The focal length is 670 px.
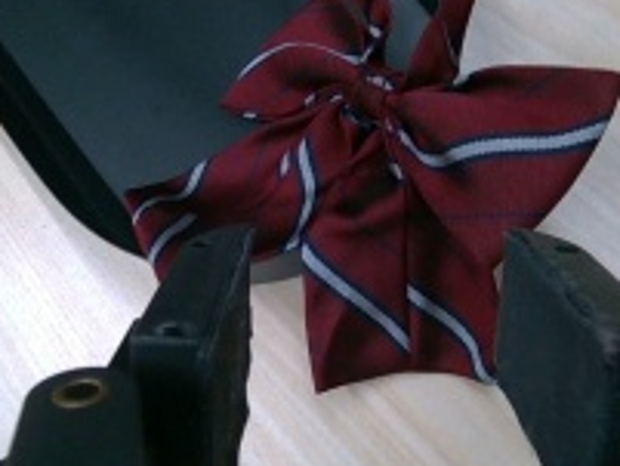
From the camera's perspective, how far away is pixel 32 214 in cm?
25.4

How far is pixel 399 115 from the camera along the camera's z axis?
190 millimetres

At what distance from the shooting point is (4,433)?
23.3 centimetres

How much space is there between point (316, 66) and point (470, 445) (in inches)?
5.07

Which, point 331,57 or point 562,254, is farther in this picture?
point 331,57

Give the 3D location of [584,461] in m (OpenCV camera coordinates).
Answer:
(0.031, 0.026, 0.076)

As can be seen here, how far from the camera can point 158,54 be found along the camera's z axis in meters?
0.260

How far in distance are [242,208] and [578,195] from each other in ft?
0.365

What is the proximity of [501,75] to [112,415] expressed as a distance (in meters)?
0.148

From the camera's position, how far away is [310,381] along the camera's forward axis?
21.8 cm

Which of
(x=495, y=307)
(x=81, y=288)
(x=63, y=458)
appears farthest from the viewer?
(x=81, y=288)

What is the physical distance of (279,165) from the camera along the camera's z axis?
22.8 cm

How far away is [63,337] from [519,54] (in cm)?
19.0

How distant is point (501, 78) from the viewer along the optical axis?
18.1 centimetres

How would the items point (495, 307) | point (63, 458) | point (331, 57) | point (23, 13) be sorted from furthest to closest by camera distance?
point (23, 13) > point (331, 57) > point (495, 307) > point (63, 458)

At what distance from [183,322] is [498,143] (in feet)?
0.377

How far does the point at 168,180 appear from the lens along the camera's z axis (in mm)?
244

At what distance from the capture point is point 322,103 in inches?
8.43

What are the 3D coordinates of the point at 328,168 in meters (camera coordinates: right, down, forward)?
(0.006, -0.020, 0.211)

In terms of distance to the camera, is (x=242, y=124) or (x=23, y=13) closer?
(x=242, y=124)

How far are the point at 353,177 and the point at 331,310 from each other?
1.57 inches

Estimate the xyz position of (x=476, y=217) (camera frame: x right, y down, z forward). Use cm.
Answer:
(4.1, -0.4, 16.6)
